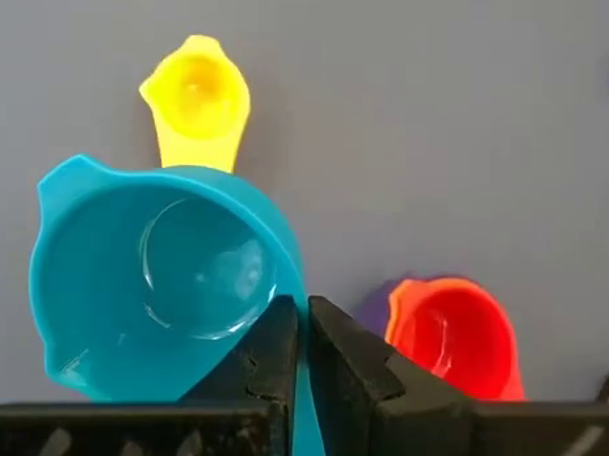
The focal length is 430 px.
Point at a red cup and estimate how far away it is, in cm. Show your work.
Pixel: (449, 328)
Endpoints: (392, 290), (518, 368)
Size in pixels = sqrt((518 - 392)**2 + (368 - 290)**2) = 148 px
Actual size ~ 7.8 cm
Distance from the camera = focal length * actual size / size in pixels = 430 * 7.8 / 148 = 22.7 cm
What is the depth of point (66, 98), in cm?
24.4
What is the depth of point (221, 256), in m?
0.14
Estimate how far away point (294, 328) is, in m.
0.09
